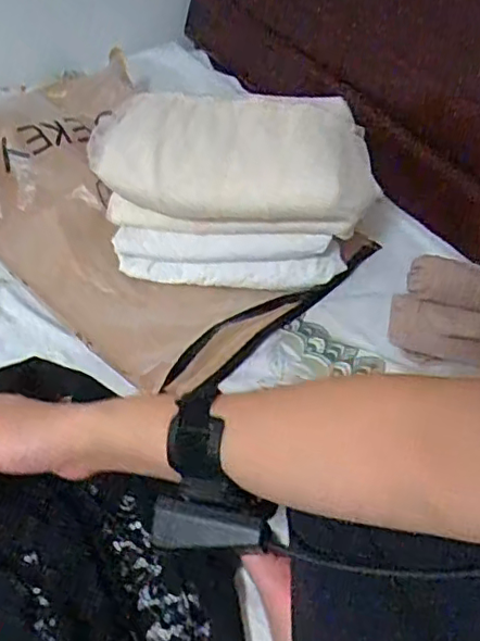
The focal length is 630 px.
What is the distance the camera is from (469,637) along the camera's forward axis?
39.0 cm

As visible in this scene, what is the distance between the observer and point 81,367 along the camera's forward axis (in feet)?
1.939

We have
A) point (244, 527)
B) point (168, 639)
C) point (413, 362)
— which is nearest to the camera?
point (244, 527)

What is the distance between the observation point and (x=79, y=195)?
702 mm

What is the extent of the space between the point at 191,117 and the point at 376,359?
298mm

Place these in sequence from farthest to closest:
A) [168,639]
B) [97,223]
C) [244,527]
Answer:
[97,223], [168,639], [244,527]

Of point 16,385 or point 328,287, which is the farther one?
point 328,287

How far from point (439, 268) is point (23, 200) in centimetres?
44.1

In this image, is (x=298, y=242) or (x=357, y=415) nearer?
(x=357, y=415)

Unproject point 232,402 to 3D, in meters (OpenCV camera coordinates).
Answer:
(-0.004, 0.049, 0.379)

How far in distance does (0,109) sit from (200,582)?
0.604 metres

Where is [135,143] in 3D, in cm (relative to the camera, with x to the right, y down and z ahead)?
(-10.3, -17.3, 62.7)

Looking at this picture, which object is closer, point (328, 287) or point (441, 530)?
point (441, 530)

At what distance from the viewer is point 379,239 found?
725mm

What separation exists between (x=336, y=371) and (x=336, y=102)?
272 mm

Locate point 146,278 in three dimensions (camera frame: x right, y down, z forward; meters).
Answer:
(-0.099, -0.044, 0.663)

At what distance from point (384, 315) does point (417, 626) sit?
33.9cm

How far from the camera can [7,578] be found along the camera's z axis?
0.445 meters

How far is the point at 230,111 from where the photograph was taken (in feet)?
2.145

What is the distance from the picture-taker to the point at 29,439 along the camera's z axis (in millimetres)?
391

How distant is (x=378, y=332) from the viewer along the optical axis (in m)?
0.651

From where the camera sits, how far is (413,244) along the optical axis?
72.4 centimetres

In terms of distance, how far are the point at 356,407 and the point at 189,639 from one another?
0.235m
